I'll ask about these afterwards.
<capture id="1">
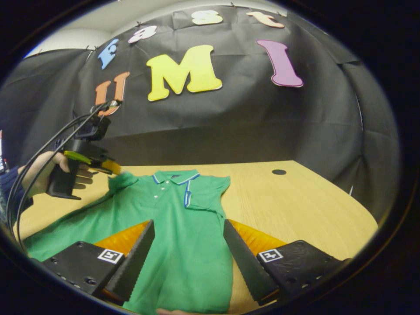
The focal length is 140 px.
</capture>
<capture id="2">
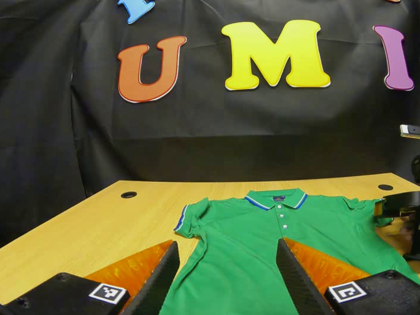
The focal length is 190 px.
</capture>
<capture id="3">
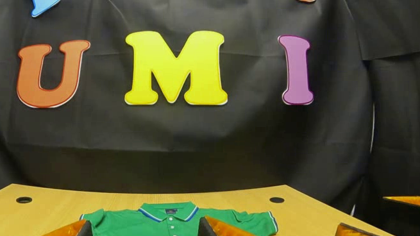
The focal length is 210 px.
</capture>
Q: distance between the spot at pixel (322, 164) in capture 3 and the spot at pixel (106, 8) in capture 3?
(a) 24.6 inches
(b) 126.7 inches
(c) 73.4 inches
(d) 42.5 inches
(d)

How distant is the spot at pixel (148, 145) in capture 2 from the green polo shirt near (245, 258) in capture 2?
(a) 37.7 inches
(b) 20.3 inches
(b)

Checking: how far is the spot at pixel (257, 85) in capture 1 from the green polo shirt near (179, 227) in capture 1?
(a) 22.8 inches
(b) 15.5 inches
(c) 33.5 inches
(a)

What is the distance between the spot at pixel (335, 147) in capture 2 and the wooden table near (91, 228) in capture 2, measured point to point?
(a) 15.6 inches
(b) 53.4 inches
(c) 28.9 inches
(c)

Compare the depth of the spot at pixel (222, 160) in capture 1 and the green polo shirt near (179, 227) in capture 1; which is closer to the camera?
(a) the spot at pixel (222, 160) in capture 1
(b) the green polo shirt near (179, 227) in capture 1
(b)

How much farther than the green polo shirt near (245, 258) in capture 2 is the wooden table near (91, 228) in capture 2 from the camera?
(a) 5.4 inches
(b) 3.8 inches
(b)

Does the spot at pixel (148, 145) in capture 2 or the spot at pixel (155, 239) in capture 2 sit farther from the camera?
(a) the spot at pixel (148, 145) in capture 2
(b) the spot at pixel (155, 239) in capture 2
(a)

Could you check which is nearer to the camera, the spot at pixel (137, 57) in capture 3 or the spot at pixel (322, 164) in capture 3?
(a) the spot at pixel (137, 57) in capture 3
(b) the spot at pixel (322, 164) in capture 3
(a)

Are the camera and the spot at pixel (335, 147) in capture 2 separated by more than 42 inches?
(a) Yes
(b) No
(b)

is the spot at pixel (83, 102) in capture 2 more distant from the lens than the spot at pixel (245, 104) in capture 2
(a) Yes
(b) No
(a)

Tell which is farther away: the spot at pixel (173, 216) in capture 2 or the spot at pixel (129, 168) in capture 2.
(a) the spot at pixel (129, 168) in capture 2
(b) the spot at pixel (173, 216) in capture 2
(a)

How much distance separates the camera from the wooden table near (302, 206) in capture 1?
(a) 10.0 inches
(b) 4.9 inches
(a)

